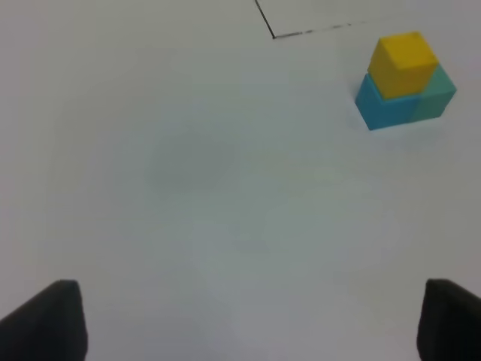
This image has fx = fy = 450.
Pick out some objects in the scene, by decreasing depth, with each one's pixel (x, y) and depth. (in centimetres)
1. blue cube: [376, 112], 44.4 cm
2. teal cube: [440, 89], 44.2 cm
3. yellow cube: [403, 65], 40.3 cm

